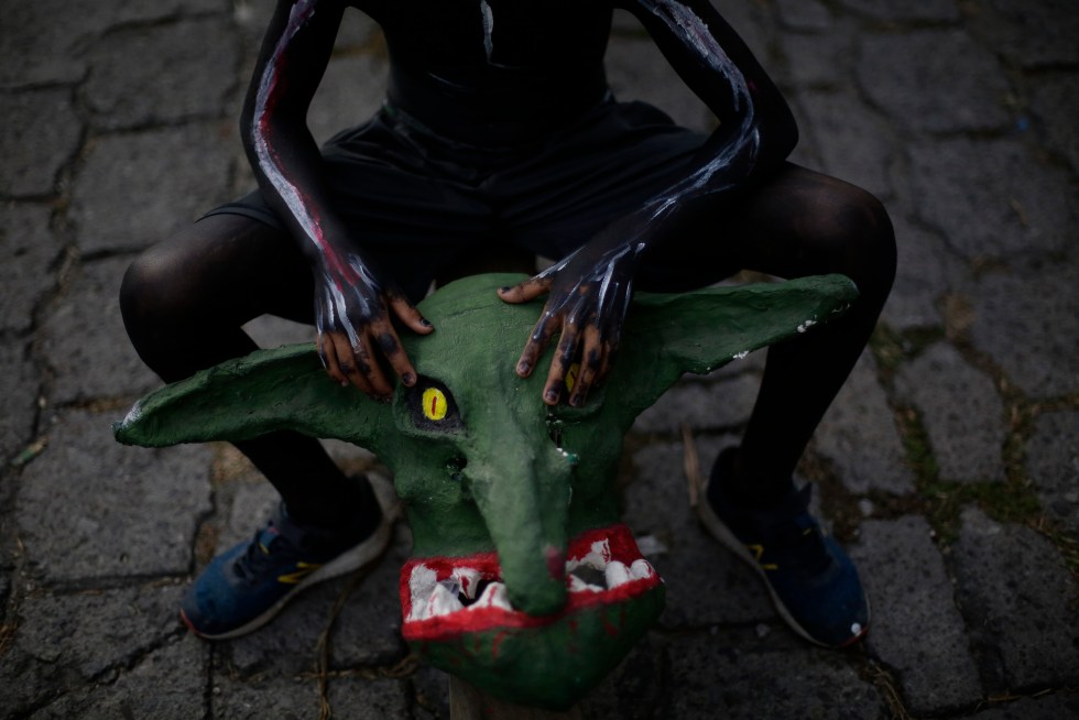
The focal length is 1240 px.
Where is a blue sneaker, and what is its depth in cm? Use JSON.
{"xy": [276, 571], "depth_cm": 129.1}
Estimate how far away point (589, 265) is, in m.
1.033
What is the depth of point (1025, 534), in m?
1.362
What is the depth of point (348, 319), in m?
1.015
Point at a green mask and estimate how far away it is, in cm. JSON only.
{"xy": [501, 468], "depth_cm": 94.0}
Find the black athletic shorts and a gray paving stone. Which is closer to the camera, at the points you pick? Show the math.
Black athletic shorts: at (498, 187), depth ≈ 118.3 cm
Gray paving stone: at (110, 503), depth ≈ 141.1 cm
Comparison: 118.3 < 141.1
Closer to the camera: black athletic shorts
